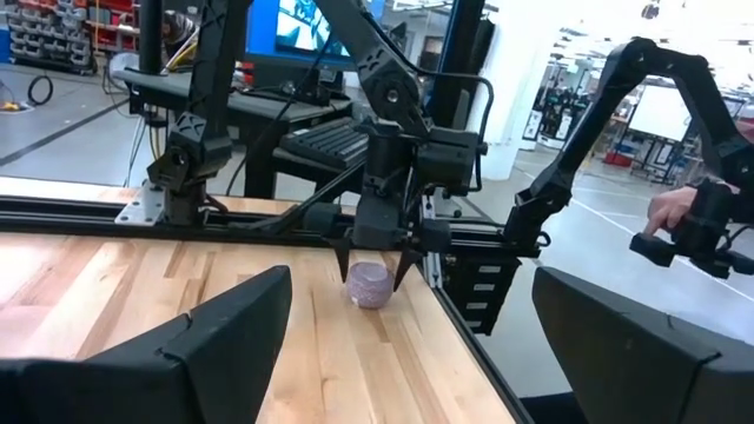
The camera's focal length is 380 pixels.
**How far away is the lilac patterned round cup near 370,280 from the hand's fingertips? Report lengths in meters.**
0.38 m

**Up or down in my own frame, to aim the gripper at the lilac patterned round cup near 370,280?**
down

